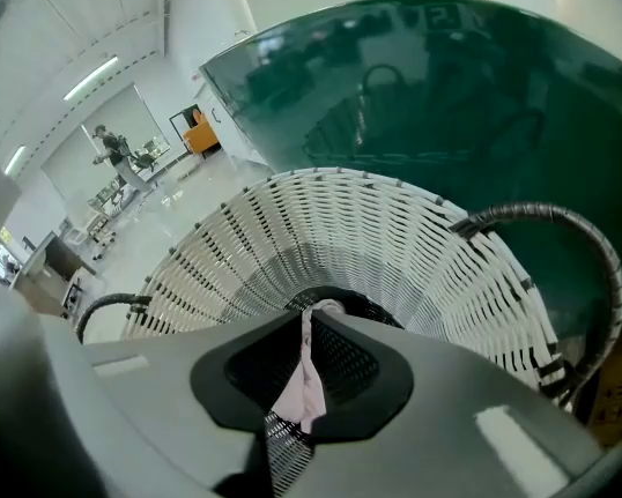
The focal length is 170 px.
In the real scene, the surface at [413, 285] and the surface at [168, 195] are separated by 2669 mm, point to point.
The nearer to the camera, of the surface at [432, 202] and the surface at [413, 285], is the surface at [432, 202].
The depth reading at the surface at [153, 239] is 1256 mm.
